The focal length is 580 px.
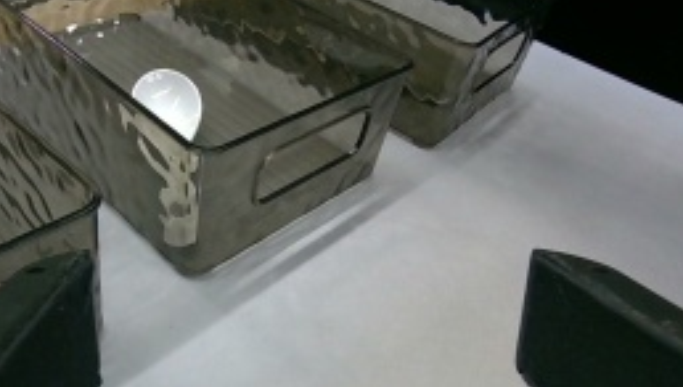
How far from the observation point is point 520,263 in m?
0.335

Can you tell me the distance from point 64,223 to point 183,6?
0.294 meters

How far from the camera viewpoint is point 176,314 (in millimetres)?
250

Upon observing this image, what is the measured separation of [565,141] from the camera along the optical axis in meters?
0.455

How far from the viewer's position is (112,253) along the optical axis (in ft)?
0.882

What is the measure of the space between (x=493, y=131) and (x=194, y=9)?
236mm

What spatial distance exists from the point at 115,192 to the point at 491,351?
0.200m

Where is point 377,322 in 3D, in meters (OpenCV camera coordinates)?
(0.017, 0.062, 0.276)

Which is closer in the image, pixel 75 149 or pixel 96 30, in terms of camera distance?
pixel 75 149

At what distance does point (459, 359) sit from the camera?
0.270m

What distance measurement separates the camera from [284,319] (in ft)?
0.863

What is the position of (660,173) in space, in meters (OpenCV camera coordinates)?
(0.229, -0.013, 0.452)

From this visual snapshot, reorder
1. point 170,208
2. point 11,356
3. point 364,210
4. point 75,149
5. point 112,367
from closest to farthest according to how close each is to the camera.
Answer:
point 11,356
point 112,367
point 170,208
point 75,149
point 364,210

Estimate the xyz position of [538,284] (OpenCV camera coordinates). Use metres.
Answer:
(0.032, 0.015, 0.098)

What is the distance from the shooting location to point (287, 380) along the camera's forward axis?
0.238 metres

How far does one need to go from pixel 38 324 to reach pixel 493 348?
0.804 ft

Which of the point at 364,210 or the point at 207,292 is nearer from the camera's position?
the point at 207,292

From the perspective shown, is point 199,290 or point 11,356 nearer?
point 11,356

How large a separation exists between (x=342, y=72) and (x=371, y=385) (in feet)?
0.624

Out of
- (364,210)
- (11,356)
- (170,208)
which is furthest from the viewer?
(364,210)

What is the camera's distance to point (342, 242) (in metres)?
0.313

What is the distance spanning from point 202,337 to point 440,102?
0.224m

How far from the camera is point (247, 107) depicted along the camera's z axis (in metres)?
0.393
